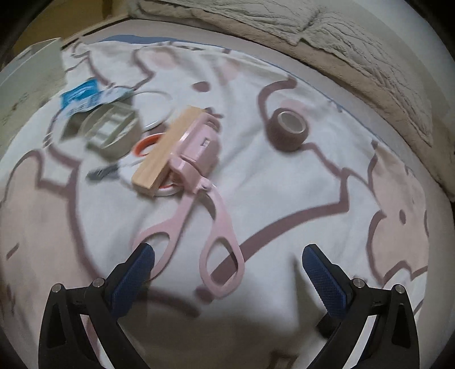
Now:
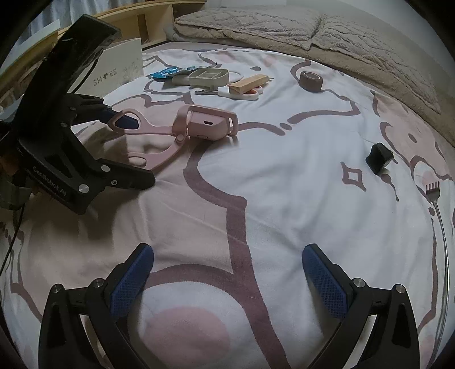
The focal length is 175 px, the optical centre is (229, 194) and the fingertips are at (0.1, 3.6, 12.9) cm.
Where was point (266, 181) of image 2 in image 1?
out of view
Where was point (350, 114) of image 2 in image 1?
[333, 210]
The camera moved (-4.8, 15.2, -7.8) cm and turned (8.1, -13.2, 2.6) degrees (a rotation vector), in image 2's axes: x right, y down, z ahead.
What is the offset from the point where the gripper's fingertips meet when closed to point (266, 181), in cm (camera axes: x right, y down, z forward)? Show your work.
Match in image 1: out of view, so can't triangulate
Estimated depth ≈ 13.0 cm
Right of the camera = (x − centre x) × depth ÷ focal length = (266 − 229) × 13.0 ÷ 175 = 2.7 cm
Down from the camera = (y − centre y) × depth ÷ focal length = (181 − 194) × 13.0 ÷ 175 = -1.0 cm
Offset = (right, down, depth) − fingertips = (2.7, -1.0, 13.0) − (0.1, 3.6, 12.9) = (2.6, -4.6, 0.1) cm
Between the fingers? no
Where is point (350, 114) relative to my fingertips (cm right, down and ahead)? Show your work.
Match in image 1: (333, 210)
Lens distortion: too large to triangulate
Estimated depth ≈ 19.9 cm
Right of the camera ≈ 18.5 cm
Down from the camera ≈ -12.3 cm
Offset = (right, down, depth) − fingertips = (18.5, -12.3, 19.9) − (0.1, 3.6, 12.9) = (18.4, -15.9, 7.0) cm
Between the fingers? no
